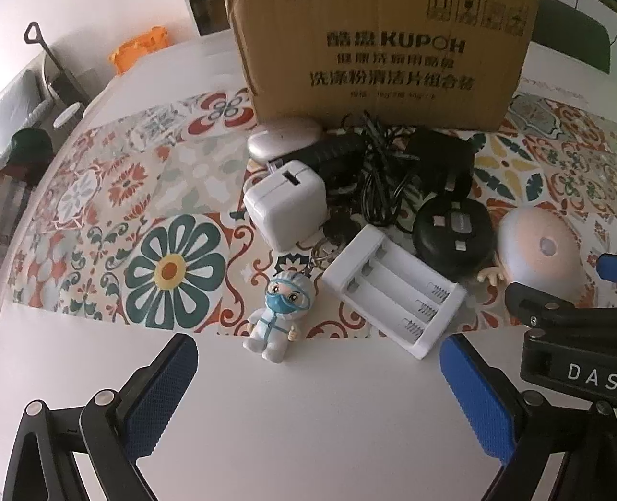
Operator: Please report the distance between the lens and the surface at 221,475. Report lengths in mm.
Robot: 130 millimetres
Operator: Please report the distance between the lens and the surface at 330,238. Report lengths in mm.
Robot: 193 millimetres
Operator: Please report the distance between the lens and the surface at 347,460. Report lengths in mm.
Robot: 129 millimetres
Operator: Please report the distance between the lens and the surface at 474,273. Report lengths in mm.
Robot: 160 millimetres
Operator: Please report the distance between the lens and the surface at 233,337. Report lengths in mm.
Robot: 171 millimetres
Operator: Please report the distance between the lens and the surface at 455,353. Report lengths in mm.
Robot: 93 millimetres
